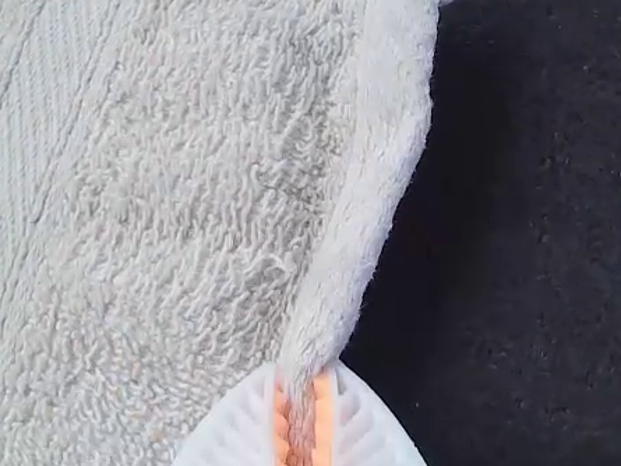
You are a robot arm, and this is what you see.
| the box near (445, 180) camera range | Can't see any box |
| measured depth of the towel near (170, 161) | 5 inches |
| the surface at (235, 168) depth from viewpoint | 5 inches |
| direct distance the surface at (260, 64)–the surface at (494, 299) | 2 inches |
